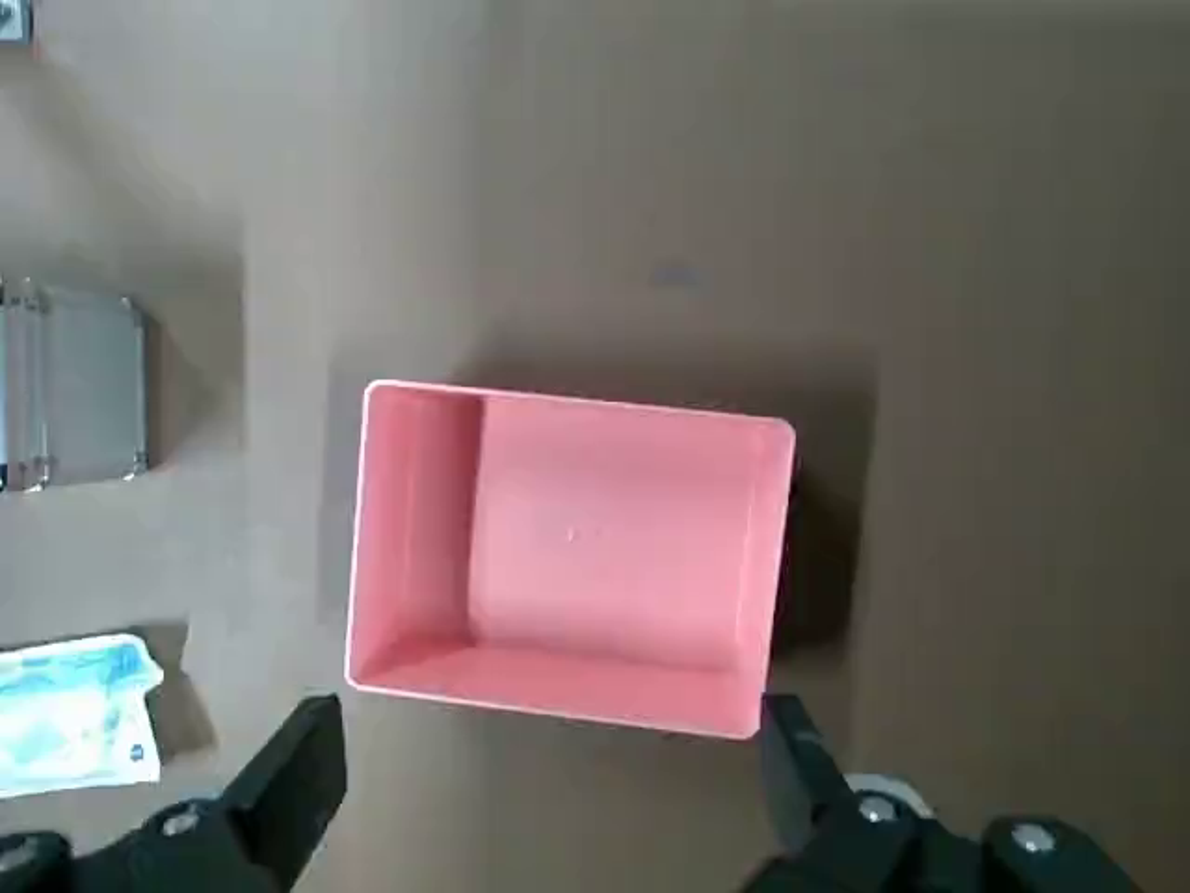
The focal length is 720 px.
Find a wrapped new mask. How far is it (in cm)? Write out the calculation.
Pixel: (66, 717)
Endpoints: (81, 637), (81, 787)
Apparent size = 787 − 637 = 150 px
Real size ≈ 14.2 cm
Distance = focal length × real size / apparent size = 720 × 14.2 / 150 = 68.2 cm
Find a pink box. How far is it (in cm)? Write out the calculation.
Pixel: (558, 683)
Endpoints: (550, 715), (581, 401)
Apparent size = √((581 − 550)² + (715 − 401)²) = 316 px
Real size ≈ 25.8 cm
Distance = focal length × real size / apparent size = 720 × 25.8 / 316 = 58.8 cm
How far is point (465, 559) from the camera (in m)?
0.642
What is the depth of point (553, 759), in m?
0.650
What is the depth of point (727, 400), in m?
0.617
